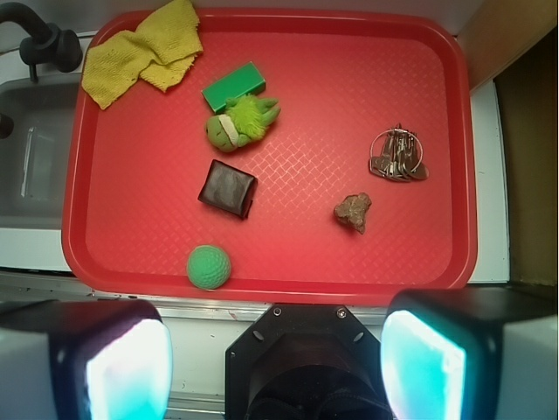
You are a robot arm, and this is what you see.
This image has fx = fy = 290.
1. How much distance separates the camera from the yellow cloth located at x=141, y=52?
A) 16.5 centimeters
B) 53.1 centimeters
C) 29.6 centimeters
C) 29.6 centimeters
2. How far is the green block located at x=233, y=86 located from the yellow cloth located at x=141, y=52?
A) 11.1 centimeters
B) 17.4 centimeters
A) 11.1 centimeters
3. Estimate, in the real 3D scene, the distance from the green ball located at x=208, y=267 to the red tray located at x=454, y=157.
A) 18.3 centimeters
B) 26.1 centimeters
B) 26.1 centimeters
